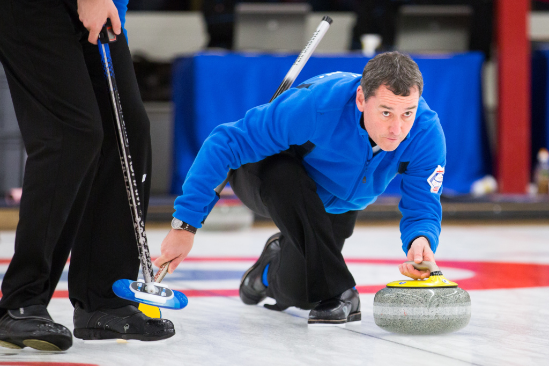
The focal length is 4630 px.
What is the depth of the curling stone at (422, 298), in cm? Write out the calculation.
Opposite edges: (373, 301), (471, 301)
Real size ≈ 28.6 cm
Size in pixels = 471 − 373 = 98 px
Depth = focal length × real size ÷ size in pixels = 4630 × 28.6 ÷ 98 = 1351.2 cm
